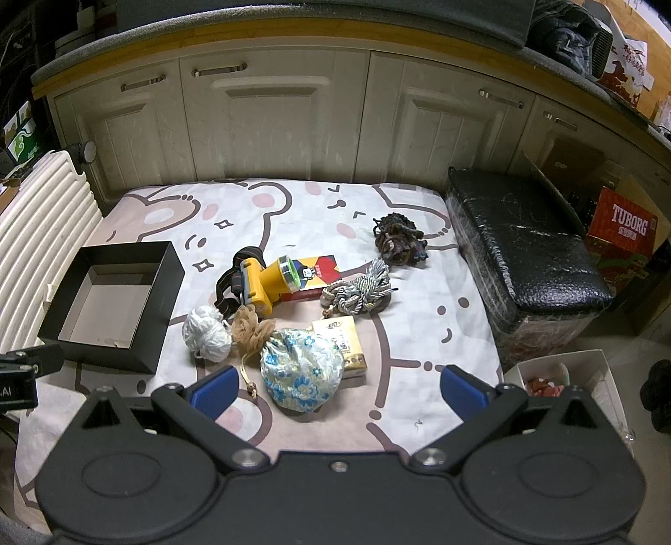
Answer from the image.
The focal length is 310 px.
(1) Let me know the depth of point (405, 372).
Solution: 38.4 centimeters
(2) Let me know the depth of point (191, 325).
Solution: 33.9 centimeters
(3) Let me know the depth of point (92, 334).
Solution: 36.5 centimeters
(4) Let me know the depth of point (136, 250).
Solution: 40.0 centimeters
(5) Let me know the depth of point (123, 382).
Solution: 32.9 centimeters
